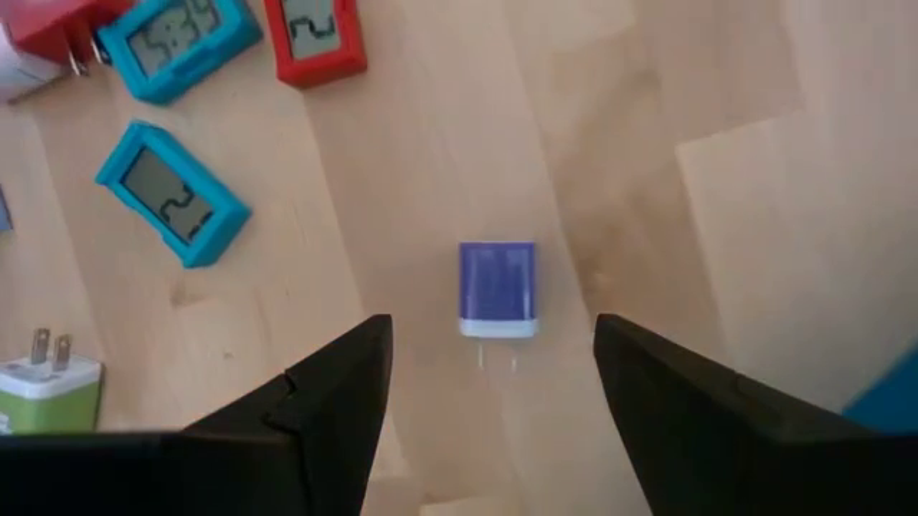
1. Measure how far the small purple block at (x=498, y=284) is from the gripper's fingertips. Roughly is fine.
6 centimeters
